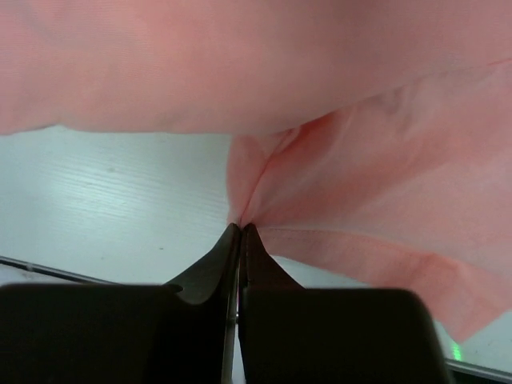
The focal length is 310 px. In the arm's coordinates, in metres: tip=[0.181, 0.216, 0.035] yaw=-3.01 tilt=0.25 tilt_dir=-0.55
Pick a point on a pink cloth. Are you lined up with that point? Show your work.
Pink cloth: pixel (385, 191)
Spot straight below the gripper: (250, 208)
Gap right in the image ≈ 0.063 m
Gap up in the image ≈ 0.016 m
Image right, in the arm's axes = (cos(yaw), sin(yaw)) = (cos(-3.01), sin(-3.01)) = (-0.991, -0.131)
Image up, in the arm's axes = (-sin(yaw), cos(yaw)) = (0.131, -0.991)
Move = gap right * image right + gap up * image up = 0.063 * (-0.991, -0.131) + 0.016 * (0.131, -0.991) = (-0.060, -0.024) m
Goal = tip + move = (0.181, 0.216) + (-0.060, -0.024) = (0.121, 0.192) m
Distance to move = sqrt((-0.060)^2 + (-0.024)^2) = 0.065 m
Lined up (within 0.02 m)? 0.065 >= 0.02, so no
